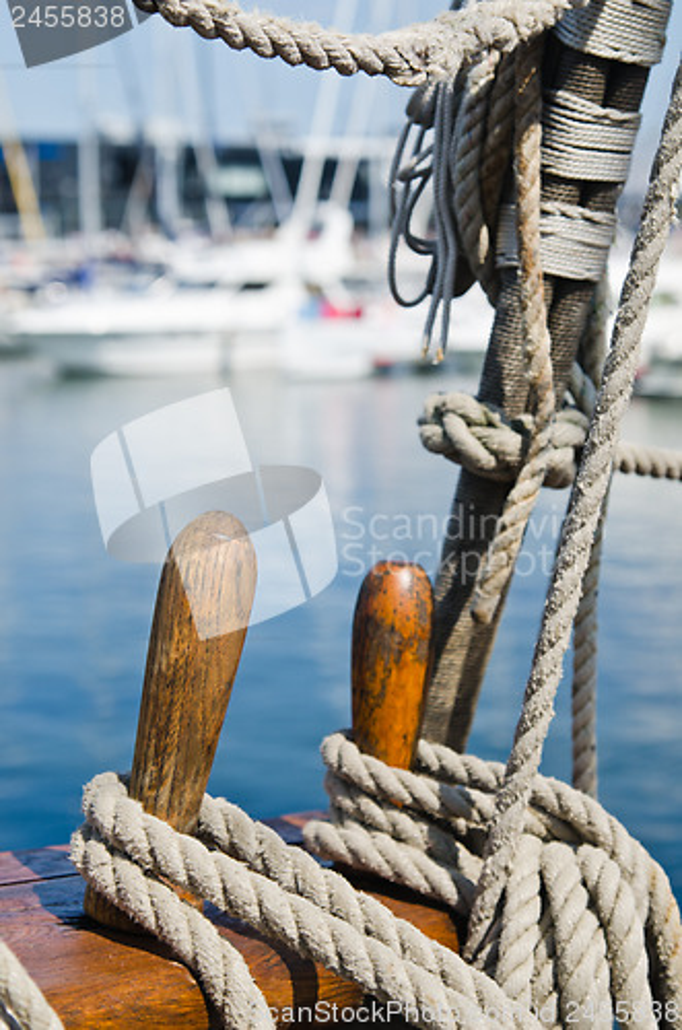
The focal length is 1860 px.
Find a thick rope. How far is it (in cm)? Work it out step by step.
Position in the image: (534, 338)
Endpoints: (489, 619), (538, 46)
Size in the image = √((538 - 489)² + (619 - 46)²) = 575 px
Physical size ≈ 34.4 cm
Depth = focal length · physical size / size in the image = 1860 · 34.4 / 575 = 111.3 cm
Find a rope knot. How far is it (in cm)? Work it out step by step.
Position in the image: (499, 437)
Endpoints: (419, 423), (580, 454)
Size in the image = √((580 - 419)² + (454 - 423)²) = 164 px
Physical size ≈ 10.1 cm
Depth = focal length · physical size / size in the image = 1860 · 10.1 / 164 = 114.5 cm
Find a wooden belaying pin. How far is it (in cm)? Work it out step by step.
Position in the image: (188, 672)
Endpoints: (130, 928), (225, 516)
Size in the image = √((225 - 130)² + (928 - 516)²) = 423 px
Physical size ≈ 22.4 cm
Depth = focal length · physical size / size in the image = 1860 · 22.4 / 423 = 98.5 cm
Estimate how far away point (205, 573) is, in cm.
97.3
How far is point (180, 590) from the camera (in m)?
0.976
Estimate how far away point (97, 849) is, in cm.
99.1
